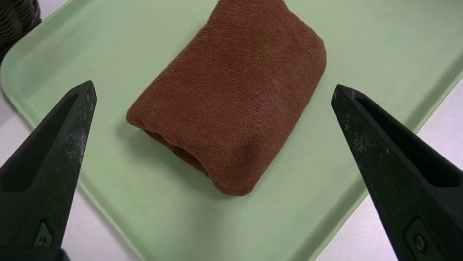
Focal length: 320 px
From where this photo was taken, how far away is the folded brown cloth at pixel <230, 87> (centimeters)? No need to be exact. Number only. 18
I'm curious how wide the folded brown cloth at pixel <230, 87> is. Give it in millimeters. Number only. 118
